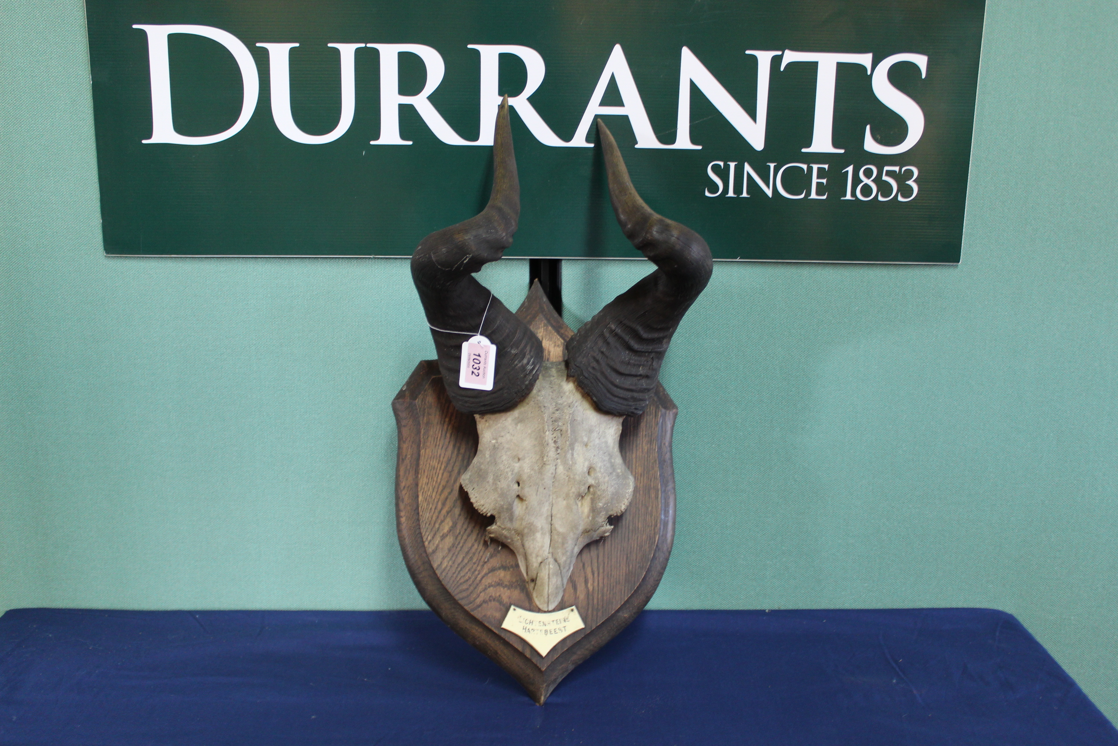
will need to grip the pair of horns, how wide is it
Answer in cm.
Answer: 25.8 cm
What would a ruler say the animal skull near (541, 399) is, lengthwise? Answer in cm.
Answer: 45.7 cm
